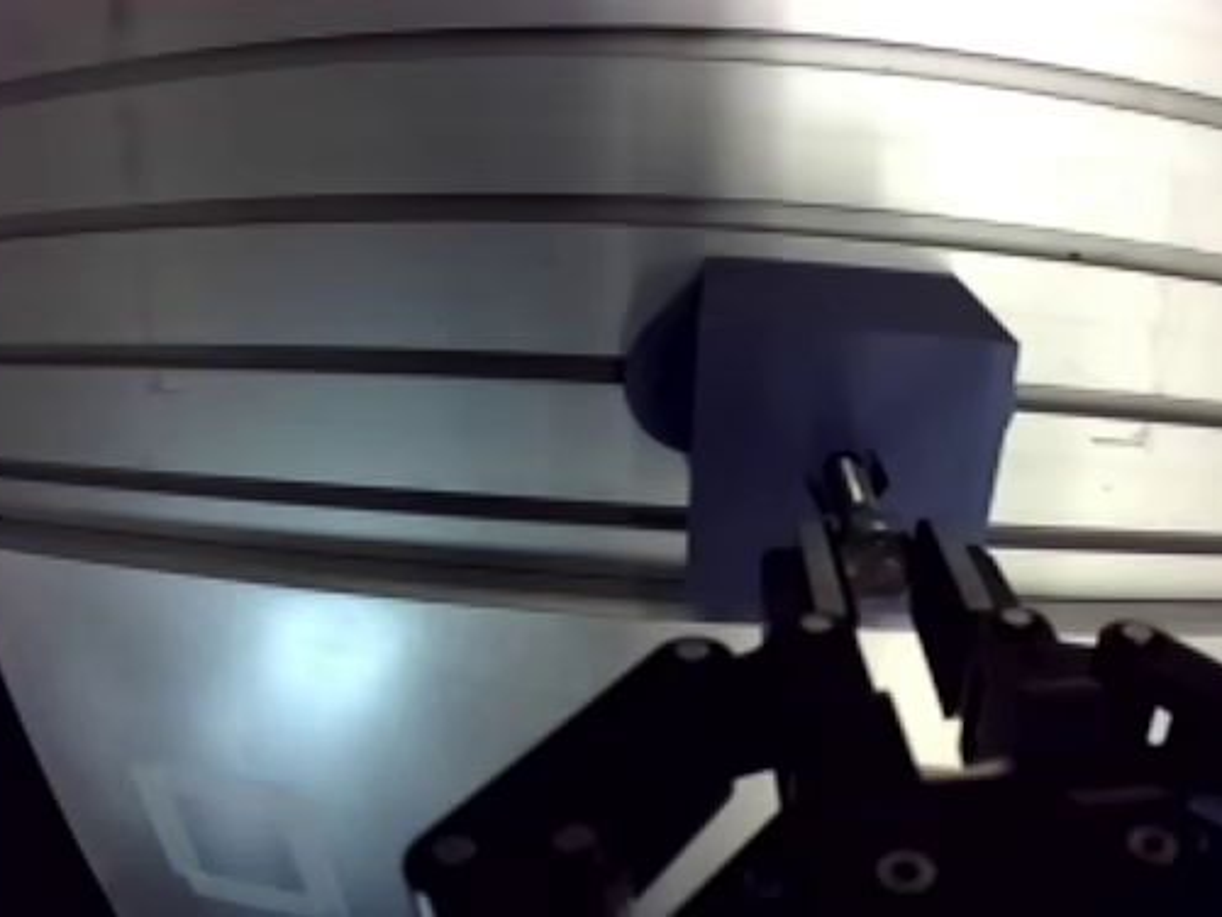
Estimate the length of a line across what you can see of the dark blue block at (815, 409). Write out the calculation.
True size: about 8.2 cm
Opposite edges: (685, 454), (1015, 342)
Size in the image = sqrt((1015 - 685)^2 + (454 - 342)^2) = 348 px
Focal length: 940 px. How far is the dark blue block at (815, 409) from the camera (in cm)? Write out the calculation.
Depth = focal length * true size / size in the image = 940 * 8.2 / 348 = 22.1 cm
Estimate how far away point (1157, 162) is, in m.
0.251
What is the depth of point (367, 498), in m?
0.310
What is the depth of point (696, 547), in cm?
23.0
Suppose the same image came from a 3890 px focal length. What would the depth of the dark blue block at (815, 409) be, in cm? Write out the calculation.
Depth = focal length * true size / size in the image = 3890 * 8.2 / 348 = 91.7 cm
